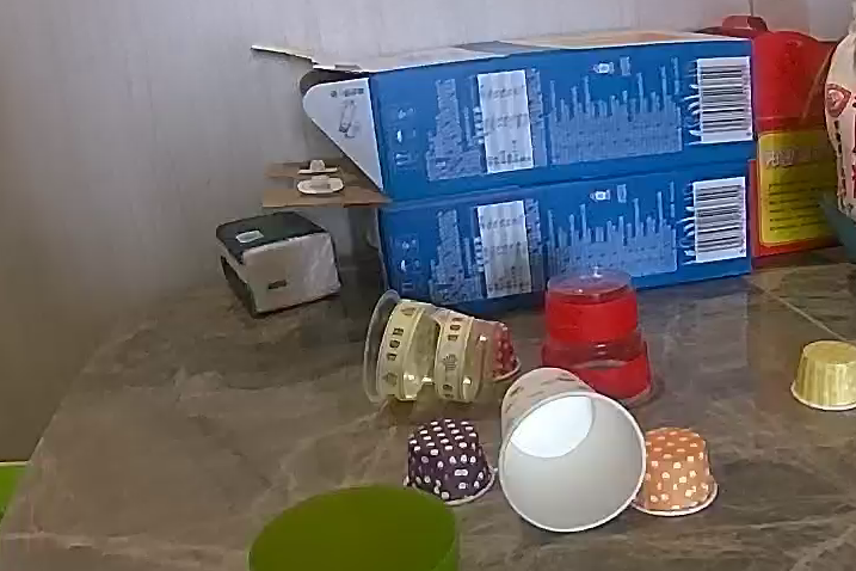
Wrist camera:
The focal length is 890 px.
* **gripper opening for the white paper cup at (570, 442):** 7.2cm
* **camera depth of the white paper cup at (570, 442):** 42.1cm
